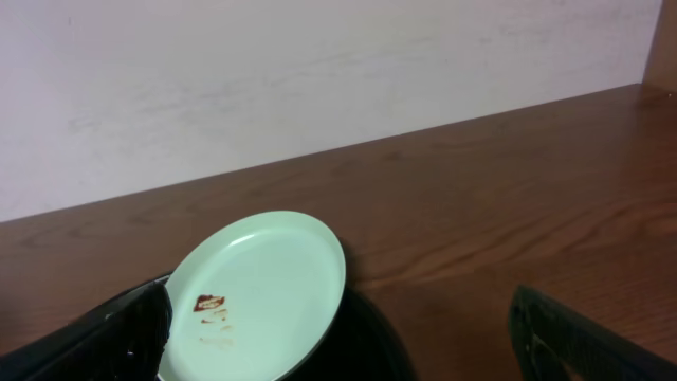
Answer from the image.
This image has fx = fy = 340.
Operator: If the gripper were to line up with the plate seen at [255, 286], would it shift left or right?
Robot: Should be left.
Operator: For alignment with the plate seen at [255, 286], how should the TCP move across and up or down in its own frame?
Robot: It's 3.0 inches left and 5.7 inches down in the gripper's frame.
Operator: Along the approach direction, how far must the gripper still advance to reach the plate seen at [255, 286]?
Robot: Estimated 7.2 inches.
